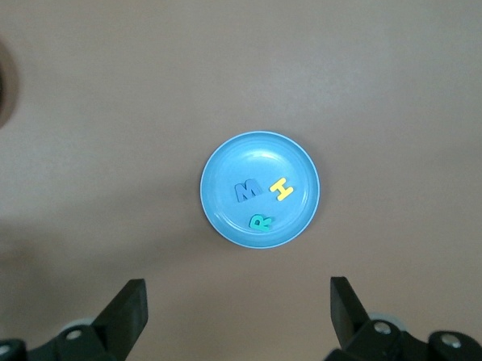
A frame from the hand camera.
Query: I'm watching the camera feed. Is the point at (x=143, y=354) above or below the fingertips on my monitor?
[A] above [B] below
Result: [B]
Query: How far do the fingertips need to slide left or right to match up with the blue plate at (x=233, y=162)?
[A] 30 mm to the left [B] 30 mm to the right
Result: [A]
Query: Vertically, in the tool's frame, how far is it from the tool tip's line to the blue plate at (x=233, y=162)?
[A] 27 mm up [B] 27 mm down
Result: [A]
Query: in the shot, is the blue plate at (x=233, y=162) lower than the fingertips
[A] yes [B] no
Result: [B]
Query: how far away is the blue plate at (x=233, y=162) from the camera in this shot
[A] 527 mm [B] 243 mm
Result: [A]
